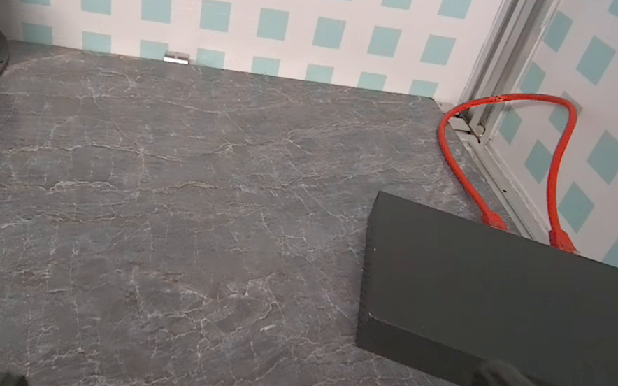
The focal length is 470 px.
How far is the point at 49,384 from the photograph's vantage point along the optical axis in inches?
8.05

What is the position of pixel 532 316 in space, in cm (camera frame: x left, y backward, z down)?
(-11.6, -27.5, 5.9)

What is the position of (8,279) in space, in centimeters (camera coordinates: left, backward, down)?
(15.9, -23.4, 4.2)

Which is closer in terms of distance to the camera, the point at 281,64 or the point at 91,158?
the point at 91,158

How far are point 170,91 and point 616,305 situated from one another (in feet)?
1.133

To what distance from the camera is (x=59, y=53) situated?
0.404 meters

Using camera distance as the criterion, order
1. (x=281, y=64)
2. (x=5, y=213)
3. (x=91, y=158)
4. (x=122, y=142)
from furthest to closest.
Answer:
(x=281, y=64), (x=122, y=142), (x=91, y=158), (x=5, y=213)

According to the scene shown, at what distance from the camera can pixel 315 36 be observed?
48.4cm

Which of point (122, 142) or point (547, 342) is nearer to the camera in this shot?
point (547, 342)

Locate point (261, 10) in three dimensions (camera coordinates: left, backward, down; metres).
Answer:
(0.050, -0.460, -0.175)

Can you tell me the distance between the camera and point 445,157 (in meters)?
0.423

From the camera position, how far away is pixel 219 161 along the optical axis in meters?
0.348

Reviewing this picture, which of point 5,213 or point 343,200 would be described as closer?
point 5,213

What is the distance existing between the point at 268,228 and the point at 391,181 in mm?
118

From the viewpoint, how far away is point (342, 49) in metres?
0.497

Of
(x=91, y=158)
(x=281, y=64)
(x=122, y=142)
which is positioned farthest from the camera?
(x=281, y=64)

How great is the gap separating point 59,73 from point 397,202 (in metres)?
0.302

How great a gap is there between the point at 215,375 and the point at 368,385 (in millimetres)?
76

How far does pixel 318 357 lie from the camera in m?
0.252

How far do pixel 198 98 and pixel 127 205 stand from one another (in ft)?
0.467

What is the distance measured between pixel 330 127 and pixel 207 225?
16.6 cm

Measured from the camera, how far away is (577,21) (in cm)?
43.7

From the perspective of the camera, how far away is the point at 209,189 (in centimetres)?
32.3
